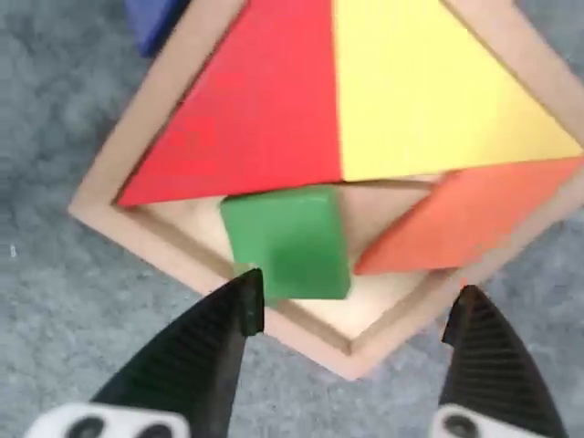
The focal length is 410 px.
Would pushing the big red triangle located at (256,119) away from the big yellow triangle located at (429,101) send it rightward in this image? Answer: no
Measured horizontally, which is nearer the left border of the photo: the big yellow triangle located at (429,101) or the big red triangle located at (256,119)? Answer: the big red triangle
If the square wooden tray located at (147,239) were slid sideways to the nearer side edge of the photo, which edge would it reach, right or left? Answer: left
